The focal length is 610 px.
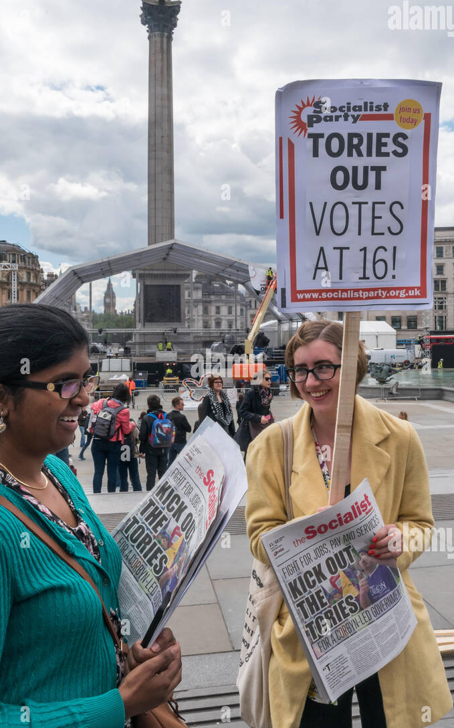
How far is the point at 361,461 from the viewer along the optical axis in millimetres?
2348

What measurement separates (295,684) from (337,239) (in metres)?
1.65

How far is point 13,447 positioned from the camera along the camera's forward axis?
1608 millimetres

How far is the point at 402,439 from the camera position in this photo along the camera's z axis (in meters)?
2.38

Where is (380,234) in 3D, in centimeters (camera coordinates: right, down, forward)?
(57, -48, 230)

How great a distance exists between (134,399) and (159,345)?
796 inches

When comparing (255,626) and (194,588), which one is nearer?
(255,626)

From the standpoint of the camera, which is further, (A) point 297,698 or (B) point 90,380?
(B) point 90,380

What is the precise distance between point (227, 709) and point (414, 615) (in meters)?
1.64

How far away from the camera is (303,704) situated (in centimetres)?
219

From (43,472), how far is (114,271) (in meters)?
40.4

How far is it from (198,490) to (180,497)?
0.25 feet

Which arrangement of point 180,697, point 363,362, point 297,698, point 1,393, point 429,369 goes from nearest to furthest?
point 1,393 < point 297,698 < point 363,362 < point 180,697 < point 429,369

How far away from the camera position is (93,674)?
150 centimetres

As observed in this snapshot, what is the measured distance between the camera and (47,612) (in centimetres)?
137

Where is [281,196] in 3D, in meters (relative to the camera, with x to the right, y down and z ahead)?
(0.20, -0.61, 2.28)

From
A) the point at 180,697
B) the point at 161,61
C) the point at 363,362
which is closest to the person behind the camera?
the point at 363,362

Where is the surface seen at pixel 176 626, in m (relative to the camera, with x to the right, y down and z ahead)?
(-0.40, 2.09, 4.73)

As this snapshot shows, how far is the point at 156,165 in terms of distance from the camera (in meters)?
53.4

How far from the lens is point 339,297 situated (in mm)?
2311

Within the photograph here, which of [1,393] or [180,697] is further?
[180,697]

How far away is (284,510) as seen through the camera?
243 centimetres

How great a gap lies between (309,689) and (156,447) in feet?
25.3
